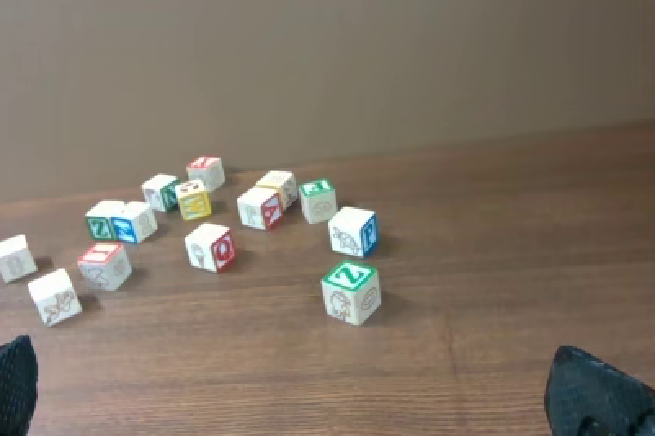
Which has fewer pixel columns between it and the image's right edge: the plain engraved cube located at (350, 283) or the pale cube located at (208, 242)? The plain engraved cube
Which way would a fan aimed from the plain engraved cube located at (350, 283) at the pale cube located at (208, 242) push the air, right or left as seen by the camera? Left
